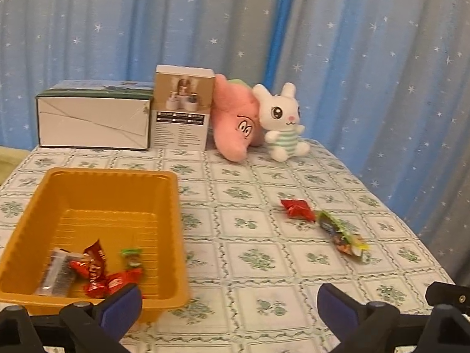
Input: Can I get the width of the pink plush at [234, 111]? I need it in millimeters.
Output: 116
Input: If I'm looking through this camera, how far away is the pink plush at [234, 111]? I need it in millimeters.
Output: 709
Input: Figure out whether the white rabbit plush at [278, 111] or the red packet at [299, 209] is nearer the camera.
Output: red packet
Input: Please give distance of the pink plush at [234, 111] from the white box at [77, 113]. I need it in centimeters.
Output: 36.4
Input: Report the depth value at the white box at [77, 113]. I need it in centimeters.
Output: 60.3
